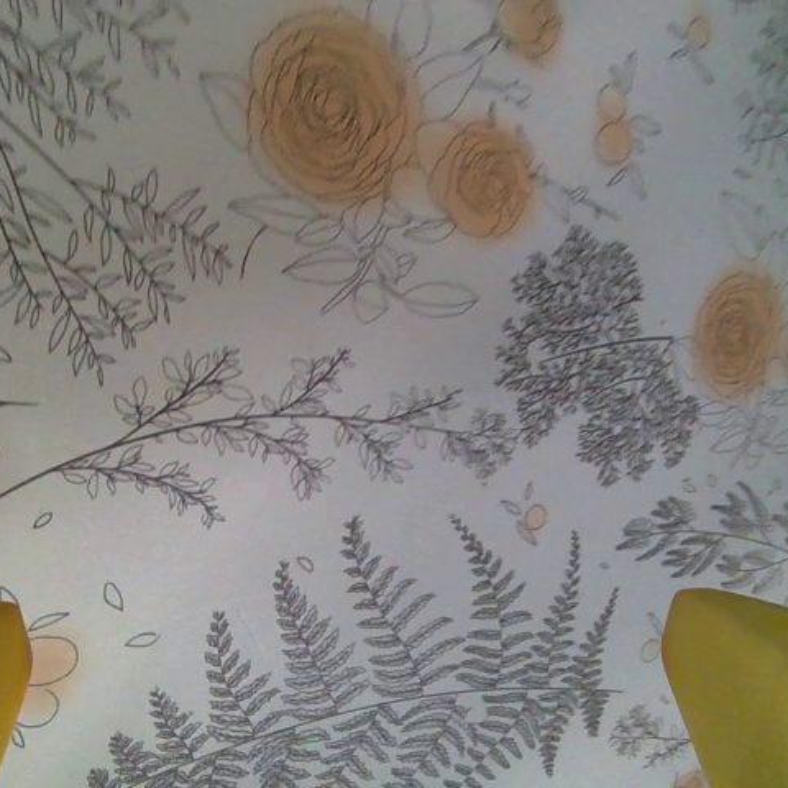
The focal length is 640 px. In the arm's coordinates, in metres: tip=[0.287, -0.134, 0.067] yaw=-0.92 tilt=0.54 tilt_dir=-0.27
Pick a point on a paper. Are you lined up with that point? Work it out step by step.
Paper: at (343, 353)
Spot straight below the gripper: (239, 523)
Gap right in the picture ≈ 0.026 m
Gap up in the picture ≈ 0.037 m
Picture right, in the arm's axes = (cos(yaw), sin(yaw)) = (cos(-0.92), sin(-0.92)) = (0.606, -0.796)
Picture up, in the arm's axes = (-sin(yaw), cos(yaw)) = (0.796, 0.606)
Move = gap right * picture right + gap up * picture up = 0.026 * (0.606, -0.796) + 0.037 * (0.796, 0.606) = (0.045, 0.002) m
Goal = tip + move = (0.287, -0.134) + (0.045, 0.002) = (0.332, -0.132) m
Distance to move = sqrt(0.045^2 + 0.002^2) = 0.045 m
Lined up (within 0.02 m)? 0.045 >= 0.02, so no
